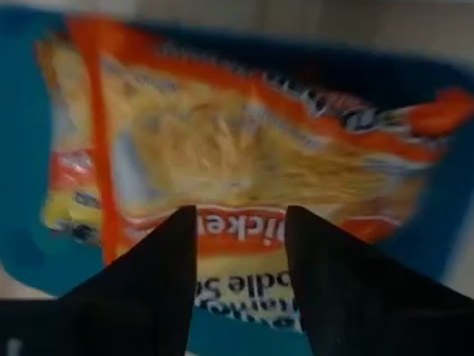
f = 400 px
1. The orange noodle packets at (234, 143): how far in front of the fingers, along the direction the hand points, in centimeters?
1.4 cm more.
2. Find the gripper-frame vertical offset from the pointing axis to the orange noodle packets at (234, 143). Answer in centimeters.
Move 2.0 cm up.
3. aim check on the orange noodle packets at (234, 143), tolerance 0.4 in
nope
